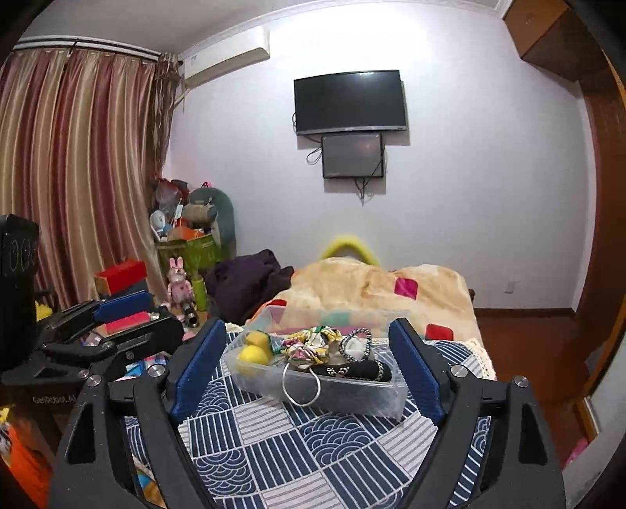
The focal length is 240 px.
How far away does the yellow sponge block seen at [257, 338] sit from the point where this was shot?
I'd estimate 360 millimeters.

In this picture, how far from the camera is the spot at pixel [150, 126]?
It's roughly 1581 millimeters from the lens.

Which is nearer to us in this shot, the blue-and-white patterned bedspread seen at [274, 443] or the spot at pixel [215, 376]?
The blue-and-white patterned bedspread seen at [274, 443] is closest.

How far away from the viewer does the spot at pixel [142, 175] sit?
The camera is 1636 millimeters from the spot at pixel [142, 175].

